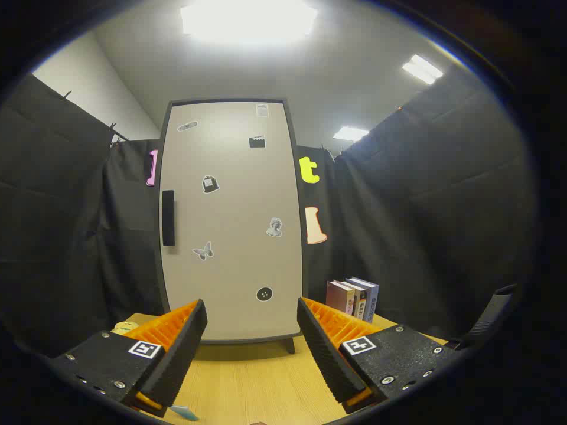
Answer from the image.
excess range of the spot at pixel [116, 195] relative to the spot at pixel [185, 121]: 47.3 centimetres
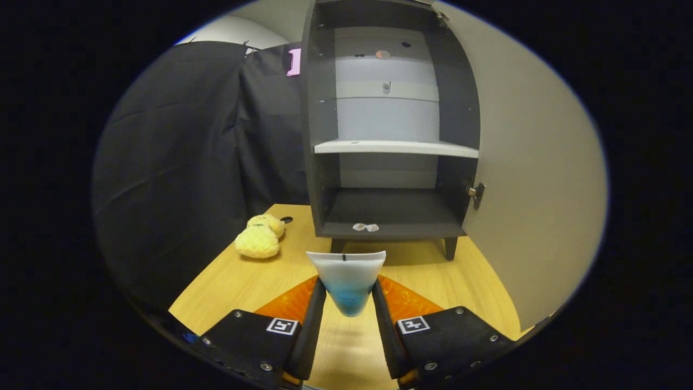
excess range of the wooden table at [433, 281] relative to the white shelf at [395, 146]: 5.4 centimetres
